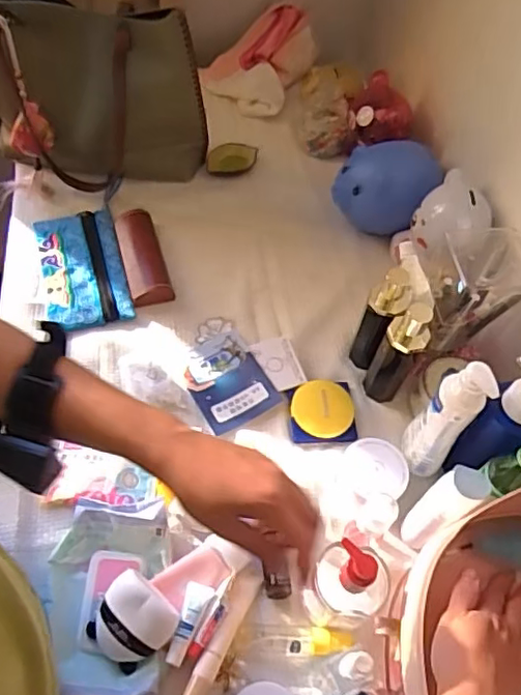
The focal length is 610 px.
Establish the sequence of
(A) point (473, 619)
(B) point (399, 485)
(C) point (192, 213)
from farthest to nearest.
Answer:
(C) point (192, 213) > (B) point (399, 485) > (A) point (473, 619)

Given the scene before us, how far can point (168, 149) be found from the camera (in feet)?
3.098

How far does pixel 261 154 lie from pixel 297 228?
0.636 ft

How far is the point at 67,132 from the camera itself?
2.876ft

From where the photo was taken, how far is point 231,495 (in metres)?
0.434

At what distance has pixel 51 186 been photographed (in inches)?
37.07

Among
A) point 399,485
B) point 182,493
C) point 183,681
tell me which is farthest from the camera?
point 399,485

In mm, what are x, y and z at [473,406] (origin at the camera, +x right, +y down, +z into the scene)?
(215, 59, 626)

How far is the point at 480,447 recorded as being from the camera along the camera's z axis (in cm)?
66.0

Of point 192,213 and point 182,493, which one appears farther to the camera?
point 192,213

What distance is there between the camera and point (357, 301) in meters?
0.866

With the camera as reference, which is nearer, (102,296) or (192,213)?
(102,296)

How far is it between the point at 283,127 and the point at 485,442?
2.153 ft

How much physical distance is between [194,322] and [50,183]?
0.337 meters

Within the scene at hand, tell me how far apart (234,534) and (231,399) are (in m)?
0.338

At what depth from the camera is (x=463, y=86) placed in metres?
1.157

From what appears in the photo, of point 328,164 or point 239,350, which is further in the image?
point 328,164

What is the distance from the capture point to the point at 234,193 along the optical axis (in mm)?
981

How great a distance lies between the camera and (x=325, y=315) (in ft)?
2.857

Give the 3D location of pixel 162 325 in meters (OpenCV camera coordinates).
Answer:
(-0.135, -0.030, 0.838)

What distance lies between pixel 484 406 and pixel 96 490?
429mm

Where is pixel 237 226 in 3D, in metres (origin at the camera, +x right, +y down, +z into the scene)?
(-0.036, -0.189, 0.948)

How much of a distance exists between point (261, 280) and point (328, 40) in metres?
0.611
